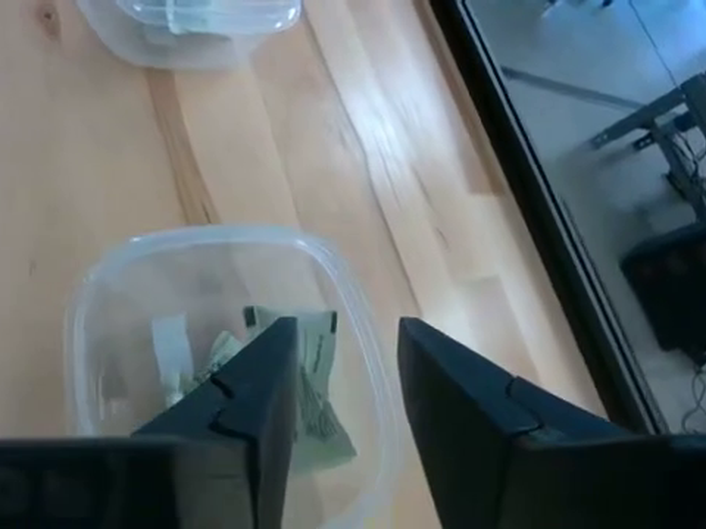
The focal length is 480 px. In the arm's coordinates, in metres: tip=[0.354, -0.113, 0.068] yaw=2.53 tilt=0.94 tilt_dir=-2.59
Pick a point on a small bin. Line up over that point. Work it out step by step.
Small bin: pixel (278, 272)
Where the gripper would land: (233, 403)
Error right in the picture ≈ -0.005 m, ignoring height (the point only appears right of the landing spot because of the viewpoint)
Error up in the picture ≈ 0.032 m
Picture right, in the arm's axes = (cos(yaw), sin(yaw)) = (cos(2.53), sin(2.53)) = (-0.819, 0.574)
Picture up, in the arm's axes = (-sin(yaw), cos(yaw)) = (-0.574, -0.819)
Move = error right · picture right + error up · picture up = -0.005 · (-0.819, 0.574) + 0.032 · (-0.574, -0.819) = (-0.014, -0.029) m
Goal = tip + move = (0.354, -0.113) + (-0.014, -0.029) = (0.340, -0.142) m
Length of the move = √((-0.014)² + (-0.029)²) = 0.032 m
Already lined up (within 0.02 m)? 0.032 ≥ 0.02, so no
